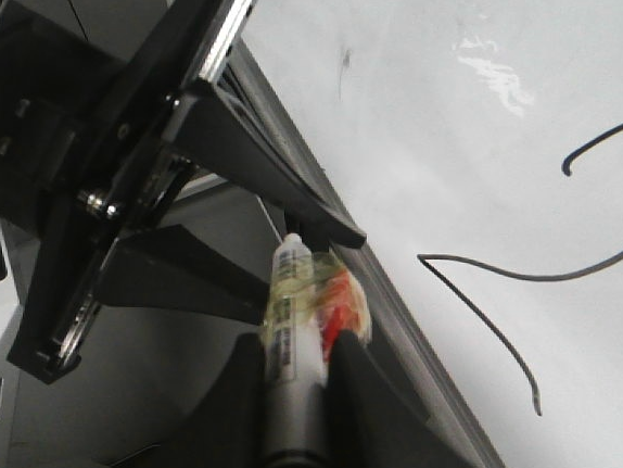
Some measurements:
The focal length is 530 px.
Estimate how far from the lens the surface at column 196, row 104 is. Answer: Around 6.2 in.
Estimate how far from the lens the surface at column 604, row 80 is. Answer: Around 9.0 in.
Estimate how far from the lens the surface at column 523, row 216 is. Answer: Around 9.8 in.
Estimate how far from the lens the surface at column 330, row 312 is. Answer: Around 5.1 in.
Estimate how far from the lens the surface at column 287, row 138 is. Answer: Around 14.1 in.
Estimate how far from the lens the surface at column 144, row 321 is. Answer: Around 49.8 in.
